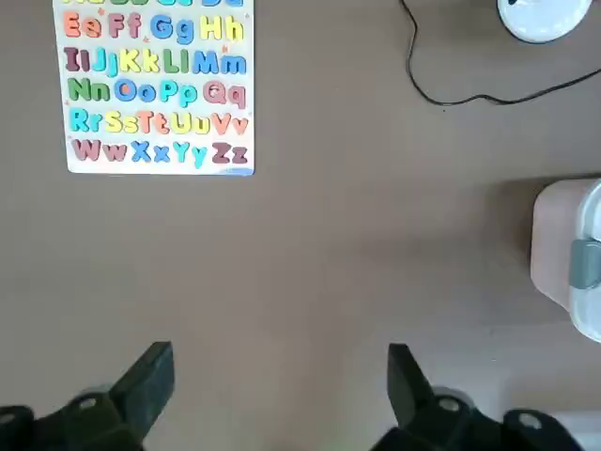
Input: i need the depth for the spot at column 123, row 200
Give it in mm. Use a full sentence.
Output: From the lens, the spot at column 123, row 200 is about 597 millimetres away.
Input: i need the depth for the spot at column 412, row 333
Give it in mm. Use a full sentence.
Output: From the lens, the spot at column 412, row 333 is about 645 millimetres away.
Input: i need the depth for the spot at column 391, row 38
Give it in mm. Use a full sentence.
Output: From the lens, the spot at column 391, row 38 is about 554 millimetres away.
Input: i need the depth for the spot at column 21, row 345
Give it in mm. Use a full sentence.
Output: From the lens, the spot at column 21, row 345 is about 643 millimetres away.
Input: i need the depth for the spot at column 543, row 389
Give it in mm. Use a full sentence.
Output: From the lens, the spot at column 543, row 389 is about 668 millimetres away.
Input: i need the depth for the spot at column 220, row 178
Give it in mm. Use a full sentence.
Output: From the lens, the spot at column 220, row 178 is about 591 millimetres away.
